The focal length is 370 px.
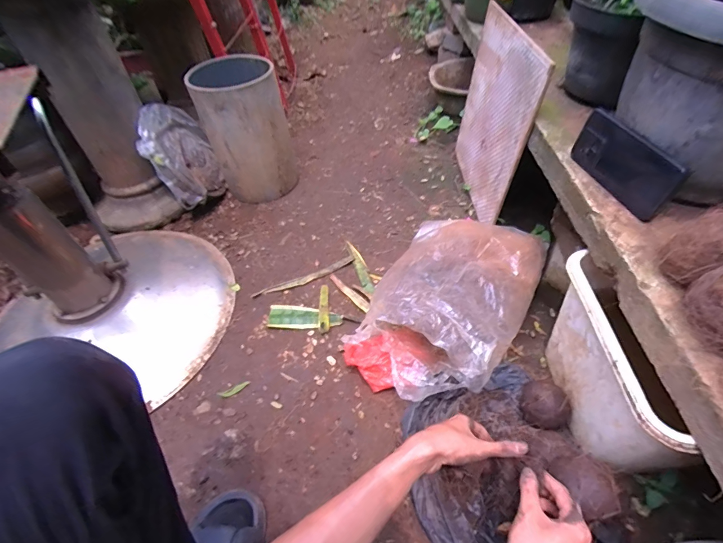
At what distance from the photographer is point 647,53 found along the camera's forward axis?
459mm

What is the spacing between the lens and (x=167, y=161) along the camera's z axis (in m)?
0.91

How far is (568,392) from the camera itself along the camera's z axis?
605mm

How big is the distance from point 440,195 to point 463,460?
745mm

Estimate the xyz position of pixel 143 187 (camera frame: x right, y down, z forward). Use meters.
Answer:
(-0.584, -0.226, 0.990)

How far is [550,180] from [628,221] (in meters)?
0.17

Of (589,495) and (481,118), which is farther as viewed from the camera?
(481,118)

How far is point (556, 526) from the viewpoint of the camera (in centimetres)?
39.2

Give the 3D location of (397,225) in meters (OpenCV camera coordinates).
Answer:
(0.097, -0.123, 0.987)

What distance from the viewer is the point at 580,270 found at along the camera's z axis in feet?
1.74

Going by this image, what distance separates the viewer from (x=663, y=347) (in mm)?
405

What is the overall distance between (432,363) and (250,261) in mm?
521

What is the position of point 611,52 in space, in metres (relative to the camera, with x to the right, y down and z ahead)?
(0.424, -0.372, 0.626)

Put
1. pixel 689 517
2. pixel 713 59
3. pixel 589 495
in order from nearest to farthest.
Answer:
pixel 713 59 < pixel 589 495 < pixel 689 517

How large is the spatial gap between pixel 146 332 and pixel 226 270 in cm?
22.0

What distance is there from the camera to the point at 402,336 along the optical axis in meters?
0.69

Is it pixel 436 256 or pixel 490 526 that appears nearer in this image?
pixel 490 526

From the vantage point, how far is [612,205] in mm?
522

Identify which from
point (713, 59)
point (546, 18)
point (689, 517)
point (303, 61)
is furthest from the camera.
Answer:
point (303, 61)

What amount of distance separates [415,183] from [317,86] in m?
0.76

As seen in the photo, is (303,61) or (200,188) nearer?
(200,188)

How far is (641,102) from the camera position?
1.575 feet

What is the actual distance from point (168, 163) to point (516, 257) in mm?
833
